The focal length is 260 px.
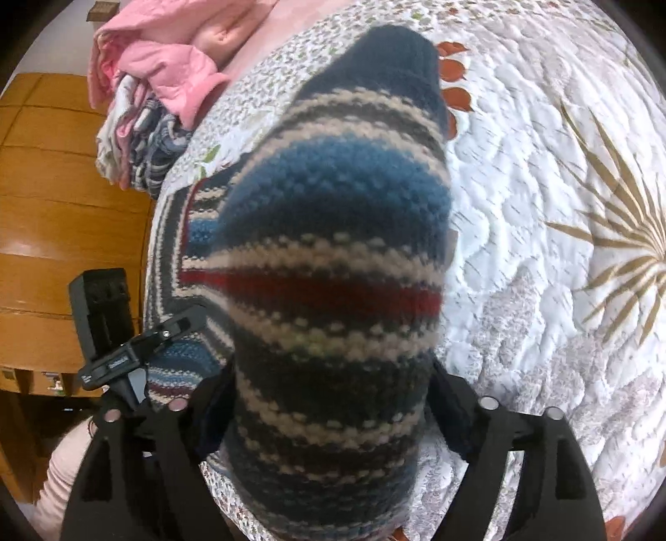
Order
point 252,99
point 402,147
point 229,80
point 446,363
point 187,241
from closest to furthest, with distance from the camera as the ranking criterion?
point 402,147
point 446,363
point 187,241
point 252,99
point 229,80

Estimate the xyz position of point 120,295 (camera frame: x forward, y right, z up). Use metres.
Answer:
(0.214, -0.240, -0.013)

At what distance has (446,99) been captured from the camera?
109 millimetres

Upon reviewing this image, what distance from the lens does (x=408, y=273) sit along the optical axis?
0.192ft

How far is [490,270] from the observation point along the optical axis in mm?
97

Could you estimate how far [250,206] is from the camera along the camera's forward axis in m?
0.07

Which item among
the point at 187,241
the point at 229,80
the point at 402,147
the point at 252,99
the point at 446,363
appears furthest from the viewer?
the point at 229,80

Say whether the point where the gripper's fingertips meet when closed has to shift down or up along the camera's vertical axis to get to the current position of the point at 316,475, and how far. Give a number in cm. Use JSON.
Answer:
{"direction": "down", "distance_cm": 2.0}

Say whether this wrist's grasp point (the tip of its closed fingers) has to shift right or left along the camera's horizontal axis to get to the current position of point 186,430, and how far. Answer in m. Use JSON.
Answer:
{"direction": "left", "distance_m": 0.048}

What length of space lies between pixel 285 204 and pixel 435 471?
139 mm

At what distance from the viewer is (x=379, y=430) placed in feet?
0.20

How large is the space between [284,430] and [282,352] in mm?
24

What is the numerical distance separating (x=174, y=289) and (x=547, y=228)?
0.761ft

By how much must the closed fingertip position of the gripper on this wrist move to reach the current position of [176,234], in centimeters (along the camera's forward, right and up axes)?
(4.5, -12.6, 7.6)

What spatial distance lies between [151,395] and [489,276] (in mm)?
270

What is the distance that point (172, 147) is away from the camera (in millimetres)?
458

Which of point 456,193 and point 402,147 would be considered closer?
point 402,147

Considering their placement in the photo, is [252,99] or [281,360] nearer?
[281,360]

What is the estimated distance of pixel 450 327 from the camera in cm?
10.8

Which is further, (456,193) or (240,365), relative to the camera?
(456,193)

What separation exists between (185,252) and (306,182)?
154mm

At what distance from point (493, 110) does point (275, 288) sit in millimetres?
138

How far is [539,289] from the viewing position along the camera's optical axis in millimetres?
81

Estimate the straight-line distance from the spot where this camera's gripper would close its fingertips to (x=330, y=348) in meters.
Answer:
0.07

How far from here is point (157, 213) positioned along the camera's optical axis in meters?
0.63

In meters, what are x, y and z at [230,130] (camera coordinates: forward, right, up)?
(0.299, -0.149, 0.222)

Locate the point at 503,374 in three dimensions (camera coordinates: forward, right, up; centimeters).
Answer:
(8.8, 7.4, -4.0)
